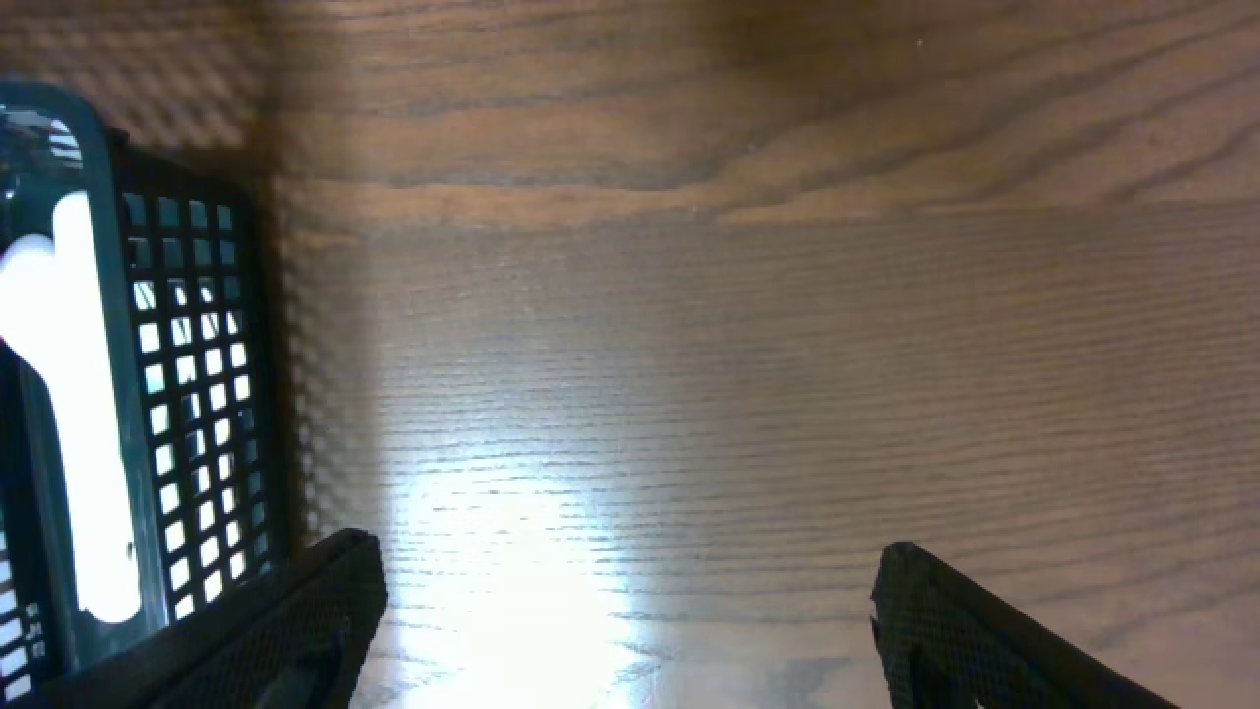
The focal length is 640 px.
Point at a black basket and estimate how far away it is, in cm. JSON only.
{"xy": [172, 223], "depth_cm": 19.4}
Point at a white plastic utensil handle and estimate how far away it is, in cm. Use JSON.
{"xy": [50, 284], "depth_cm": 24.0}
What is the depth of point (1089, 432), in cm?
24.5
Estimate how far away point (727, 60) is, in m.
0.23
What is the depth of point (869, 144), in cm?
23.2
